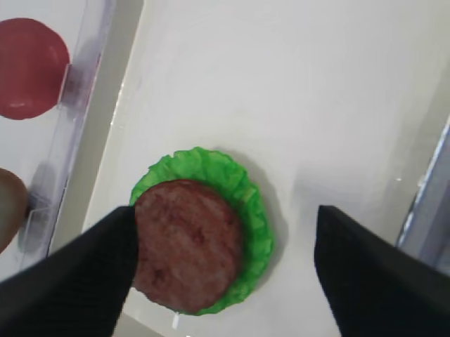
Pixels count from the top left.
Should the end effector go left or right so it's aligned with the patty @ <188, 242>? Going by the photo, left.
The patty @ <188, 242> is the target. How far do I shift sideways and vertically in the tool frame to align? You'd move 0.9in to the left and 2.4in down.
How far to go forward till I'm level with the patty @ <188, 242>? 3.0in from the fingertips.
